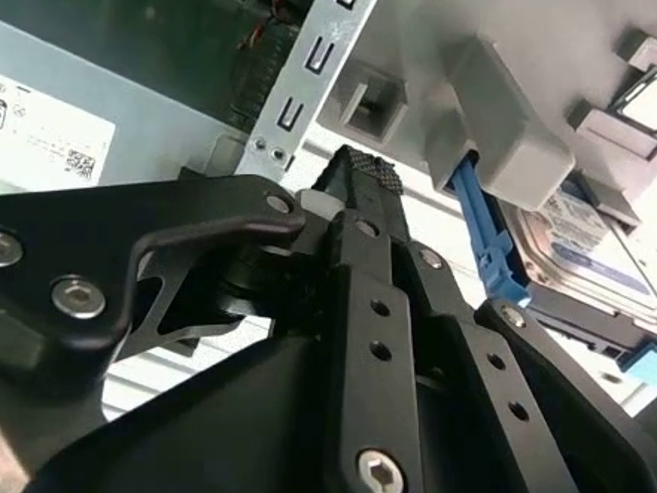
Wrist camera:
How far back is the spot at pixel [388, 23] relative to the spot at pixel [52, 246], as seen by the camera? Tell me briefly. Roughly 257 mm.
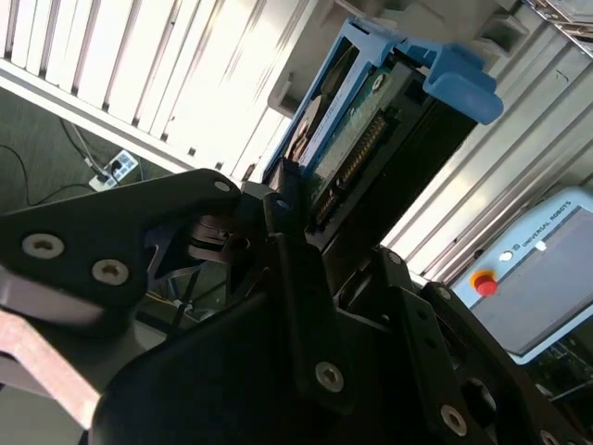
How far back is the spot at pixel [554, 106] relative to the spot at pixel [321, 384], as seen by the camera? Tell me briefly. Roughly 383 mm.
